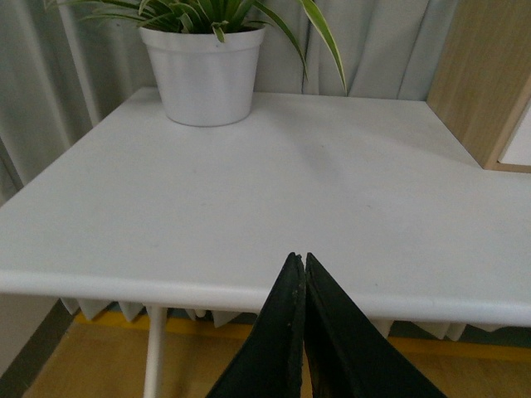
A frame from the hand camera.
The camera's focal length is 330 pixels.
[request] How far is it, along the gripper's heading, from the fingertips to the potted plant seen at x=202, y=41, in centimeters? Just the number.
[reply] 38.7
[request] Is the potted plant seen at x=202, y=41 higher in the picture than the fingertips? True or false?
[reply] True.
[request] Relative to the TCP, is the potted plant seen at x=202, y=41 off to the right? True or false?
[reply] False.
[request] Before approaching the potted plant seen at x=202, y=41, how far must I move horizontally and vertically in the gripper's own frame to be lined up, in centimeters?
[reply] left 9.0, up 3.6
